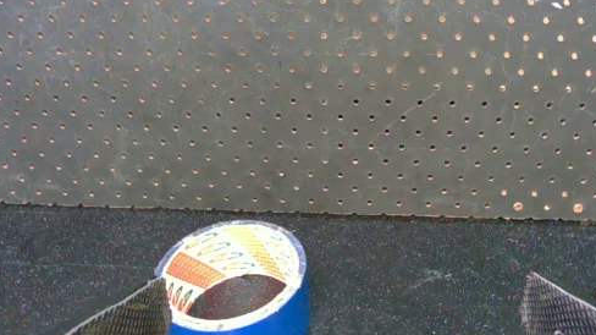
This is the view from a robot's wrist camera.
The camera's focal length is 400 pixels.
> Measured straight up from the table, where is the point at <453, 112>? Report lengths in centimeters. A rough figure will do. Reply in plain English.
Relative to the table, the height of the point at <453, 112> is 9 centimeters.
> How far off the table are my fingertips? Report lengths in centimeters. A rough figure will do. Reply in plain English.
To bring its tips level with the table, the hand must descend 15 centimeters.
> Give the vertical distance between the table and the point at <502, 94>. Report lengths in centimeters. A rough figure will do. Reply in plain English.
Relative to the table, the height of the point at <502, 94> is 11 centimeters.
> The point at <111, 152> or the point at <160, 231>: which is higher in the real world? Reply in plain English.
The one that's higher is the point at <111, 152>.
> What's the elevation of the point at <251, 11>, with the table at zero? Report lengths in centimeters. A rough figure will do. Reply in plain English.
Relative to the table, the height of the point at <251, 11> is 17 centimeters.
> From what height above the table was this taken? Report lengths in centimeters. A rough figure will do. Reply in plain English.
The lens's height over the table is 23 centimeters.
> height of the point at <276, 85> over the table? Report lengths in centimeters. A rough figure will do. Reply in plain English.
Measured up from the table, the point at <276, 85> is at 11 centimeters.
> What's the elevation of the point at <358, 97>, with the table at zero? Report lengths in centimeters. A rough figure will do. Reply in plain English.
Relative to the table, the height of the point at <358, 97> is 11 centimeters.
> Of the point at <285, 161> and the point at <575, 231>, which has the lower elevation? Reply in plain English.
The one that's lower is the point at <575, 231>.
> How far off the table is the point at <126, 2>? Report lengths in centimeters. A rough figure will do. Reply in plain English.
Measured up from the table, the point at <126, 2> is at 17 centimeters.
